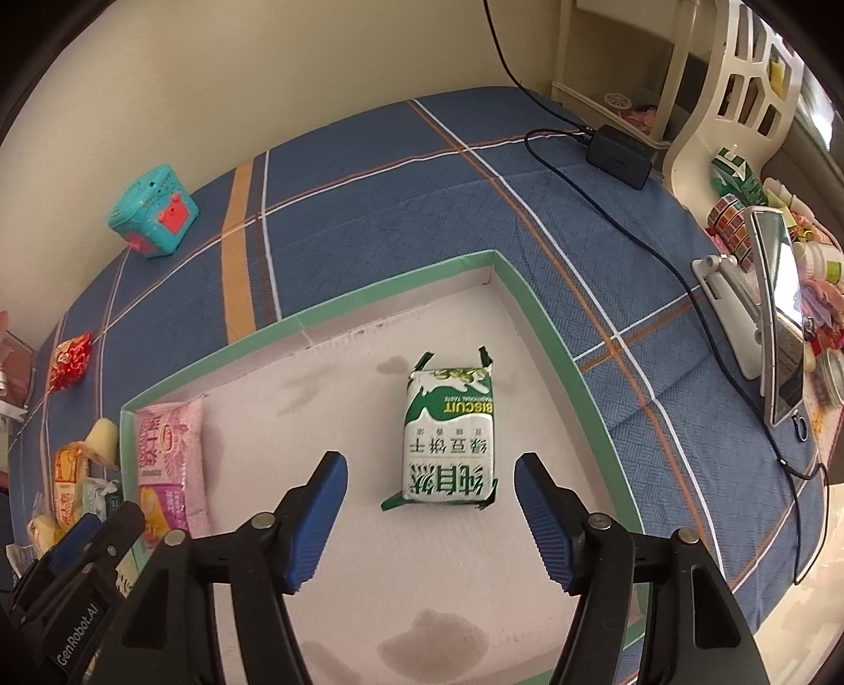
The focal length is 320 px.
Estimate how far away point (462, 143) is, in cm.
26.0
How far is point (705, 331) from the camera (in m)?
0.17
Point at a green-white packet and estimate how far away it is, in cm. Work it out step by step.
Pixel: (449, 436)
Endpoints: (436, 369), (439, 503)
Size in pixels = √((439 - 436)² + (503 - 369)²) = 134 px
True size ≈ 6.1 cm
Distance from the camera = focal length · true size / size in pixels = 320 · 6.1 / 134 = 14.6 cm
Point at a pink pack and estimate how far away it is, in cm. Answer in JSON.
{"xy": [168, 431], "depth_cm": 14.6}
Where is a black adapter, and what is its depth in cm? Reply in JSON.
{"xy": [616, 153], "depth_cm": 21.6}
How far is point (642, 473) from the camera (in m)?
0.15
